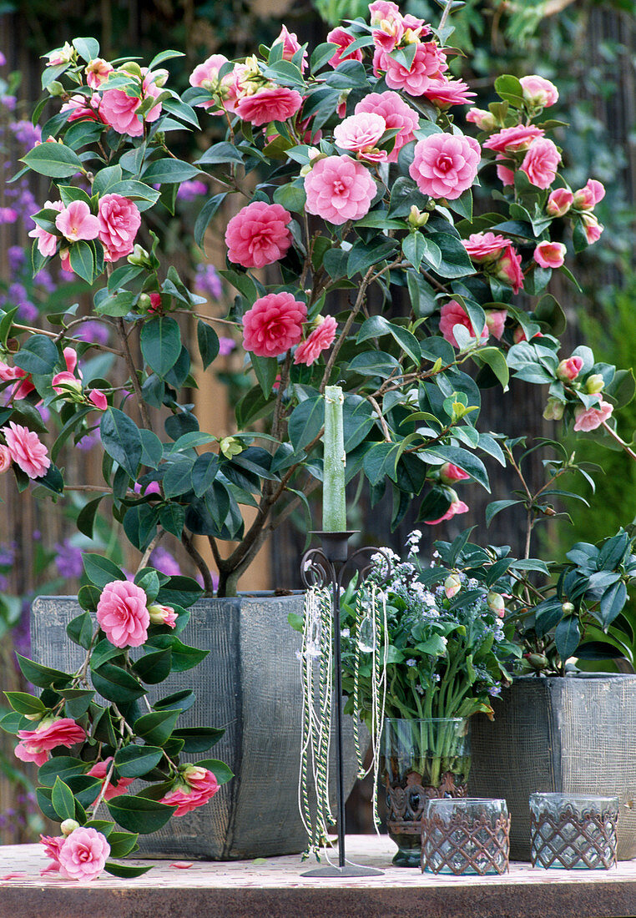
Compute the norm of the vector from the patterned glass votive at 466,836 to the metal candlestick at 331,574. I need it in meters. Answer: 0.283 m
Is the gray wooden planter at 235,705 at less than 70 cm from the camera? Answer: no
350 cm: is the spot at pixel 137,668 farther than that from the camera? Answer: no
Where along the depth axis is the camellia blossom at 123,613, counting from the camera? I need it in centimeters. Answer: 155.7 cm
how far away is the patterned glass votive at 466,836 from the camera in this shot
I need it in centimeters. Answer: 153.4 cm
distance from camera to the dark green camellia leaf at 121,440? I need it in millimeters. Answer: 1686 mm
